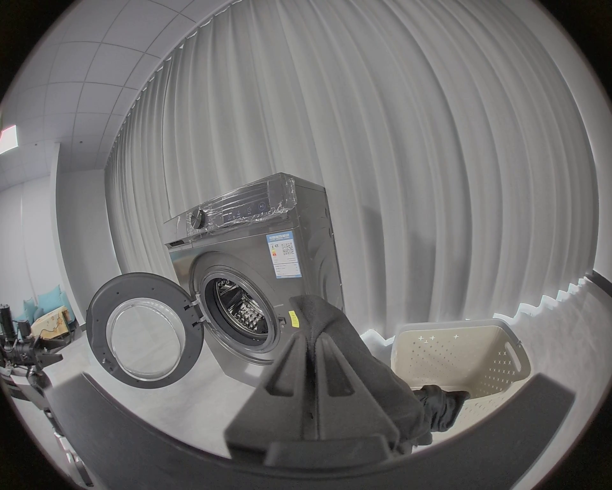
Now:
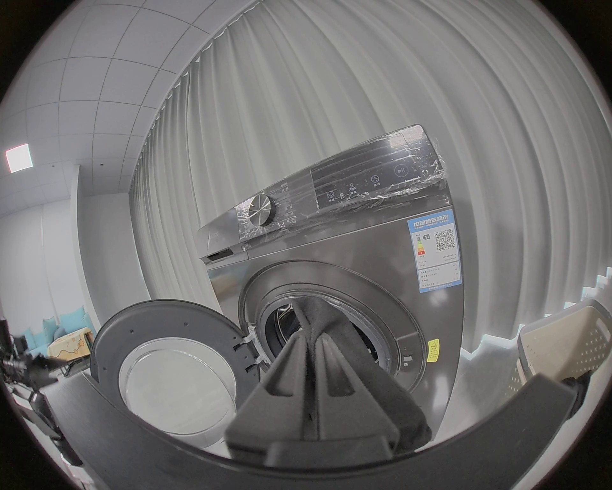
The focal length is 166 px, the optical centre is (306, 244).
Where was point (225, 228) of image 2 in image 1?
[179, 225]
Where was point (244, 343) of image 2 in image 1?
[192, 305]
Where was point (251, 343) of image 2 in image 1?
[197, 306]
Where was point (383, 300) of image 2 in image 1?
[260, 280]
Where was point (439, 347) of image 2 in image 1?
[297, 317]
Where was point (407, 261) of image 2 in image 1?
[268, 259]
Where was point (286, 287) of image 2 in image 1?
[213, 267]
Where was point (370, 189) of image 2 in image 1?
[245, 215]
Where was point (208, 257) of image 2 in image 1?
[170, 244]
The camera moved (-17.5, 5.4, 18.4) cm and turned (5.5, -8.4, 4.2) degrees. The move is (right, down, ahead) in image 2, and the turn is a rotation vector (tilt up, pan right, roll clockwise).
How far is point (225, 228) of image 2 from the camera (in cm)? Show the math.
Match in image 1: (179, 225)
Lens distortion: too large to triangulate
Depth by eye ≈ 36.7 cm
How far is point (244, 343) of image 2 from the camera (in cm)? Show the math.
Match in image 1: (192, 305)
Lens distortion: too large to triangulate
Depth by eye ≈ 39.8 cm
